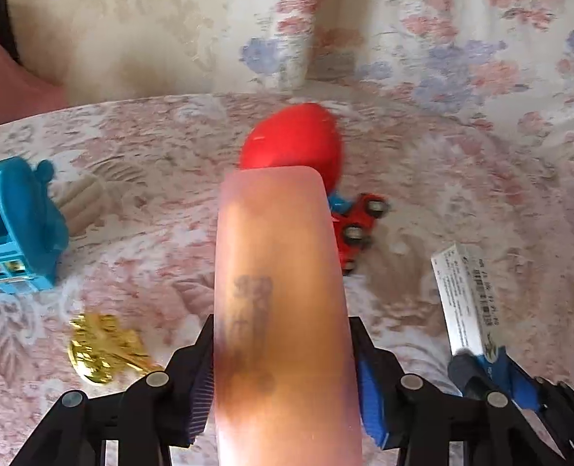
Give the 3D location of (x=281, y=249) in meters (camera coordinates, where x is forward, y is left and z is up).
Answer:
(0.109, 0.002, -0.006)

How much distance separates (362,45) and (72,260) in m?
0.495

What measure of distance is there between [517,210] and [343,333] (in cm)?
30.7

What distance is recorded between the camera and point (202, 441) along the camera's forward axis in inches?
4.85

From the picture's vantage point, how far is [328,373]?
89mm

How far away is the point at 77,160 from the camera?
0.602 feet

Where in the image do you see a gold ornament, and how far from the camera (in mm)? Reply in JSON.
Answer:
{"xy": [102, 347], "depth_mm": 121}

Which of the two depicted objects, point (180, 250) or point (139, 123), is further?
point (139, 123)

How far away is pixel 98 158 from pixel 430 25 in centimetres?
50.1

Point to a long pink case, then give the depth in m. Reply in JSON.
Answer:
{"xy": [283, 299], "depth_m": 0.100}

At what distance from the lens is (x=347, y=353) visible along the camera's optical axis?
3.74 inches

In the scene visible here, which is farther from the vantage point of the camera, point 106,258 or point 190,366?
point 106,258

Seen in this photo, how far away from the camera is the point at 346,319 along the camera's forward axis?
103mm

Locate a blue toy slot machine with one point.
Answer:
[4,230]

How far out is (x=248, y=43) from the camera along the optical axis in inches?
14.92

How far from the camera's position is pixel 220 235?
117mm

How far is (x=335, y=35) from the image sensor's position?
0.405 metres

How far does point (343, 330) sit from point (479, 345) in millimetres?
103

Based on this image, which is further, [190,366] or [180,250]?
[180,250]

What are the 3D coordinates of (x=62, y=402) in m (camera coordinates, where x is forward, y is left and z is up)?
(0.056, 0.062, -0.046)

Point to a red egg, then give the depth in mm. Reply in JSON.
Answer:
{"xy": [293, 142], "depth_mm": 154}
